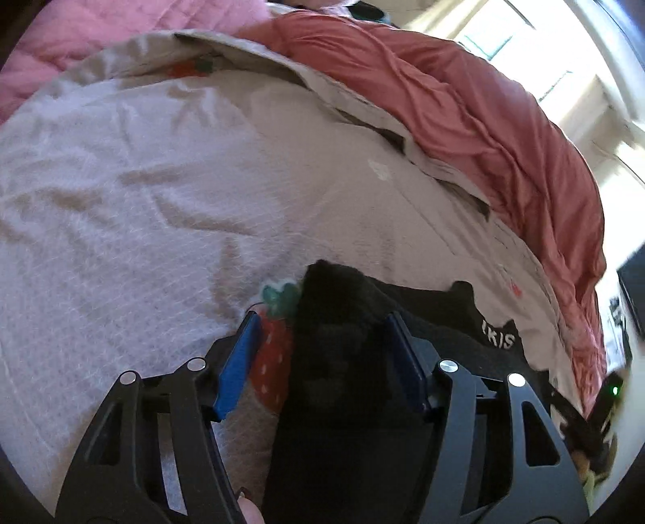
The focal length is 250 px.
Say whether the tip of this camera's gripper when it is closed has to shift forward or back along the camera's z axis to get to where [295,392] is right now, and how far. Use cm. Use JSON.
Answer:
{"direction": "back", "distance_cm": 3.0}

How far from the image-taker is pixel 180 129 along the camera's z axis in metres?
0.151

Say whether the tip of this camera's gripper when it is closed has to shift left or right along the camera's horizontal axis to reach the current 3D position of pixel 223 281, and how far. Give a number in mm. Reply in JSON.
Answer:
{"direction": "left", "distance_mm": 50}

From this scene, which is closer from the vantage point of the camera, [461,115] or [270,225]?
[270,225]

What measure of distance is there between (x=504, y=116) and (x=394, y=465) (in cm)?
61.1

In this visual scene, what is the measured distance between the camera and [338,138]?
26.3 cm

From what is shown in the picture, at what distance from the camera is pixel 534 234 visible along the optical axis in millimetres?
479

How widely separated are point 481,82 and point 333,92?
36.7 cm

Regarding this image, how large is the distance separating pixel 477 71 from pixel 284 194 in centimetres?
53.7

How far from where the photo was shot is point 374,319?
0.399 feet

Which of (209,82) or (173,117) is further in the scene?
(209,82)

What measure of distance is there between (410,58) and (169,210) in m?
0.565

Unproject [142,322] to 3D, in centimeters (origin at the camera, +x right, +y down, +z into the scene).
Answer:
(-7.9, 2.9, 8.6)

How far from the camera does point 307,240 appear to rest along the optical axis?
16.0cm

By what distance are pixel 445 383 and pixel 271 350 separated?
8.1 centimetres

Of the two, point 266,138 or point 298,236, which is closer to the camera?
point 298,236

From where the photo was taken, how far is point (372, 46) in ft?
1.088

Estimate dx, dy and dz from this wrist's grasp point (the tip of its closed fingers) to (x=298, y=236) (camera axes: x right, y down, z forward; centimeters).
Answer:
(-1.5, -4.8, 2.7)

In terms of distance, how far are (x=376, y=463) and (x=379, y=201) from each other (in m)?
0.218

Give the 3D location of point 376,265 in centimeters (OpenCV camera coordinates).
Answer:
(4.1, 0.6, 18.6)

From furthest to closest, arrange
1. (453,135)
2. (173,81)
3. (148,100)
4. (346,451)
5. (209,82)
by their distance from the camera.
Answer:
(453,135)
(209,82)
(173,81)
(148,100)
(346,451)

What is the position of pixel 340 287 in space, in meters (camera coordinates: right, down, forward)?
(0.009, 0.015, 0.126)

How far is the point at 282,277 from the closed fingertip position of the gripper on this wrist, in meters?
0.034

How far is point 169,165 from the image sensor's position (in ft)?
0.430

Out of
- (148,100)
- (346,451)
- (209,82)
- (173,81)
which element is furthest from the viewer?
(209,82)

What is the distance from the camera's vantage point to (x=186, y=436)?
0.042 metres

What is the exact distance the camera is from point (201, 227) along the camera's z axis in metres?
0.126
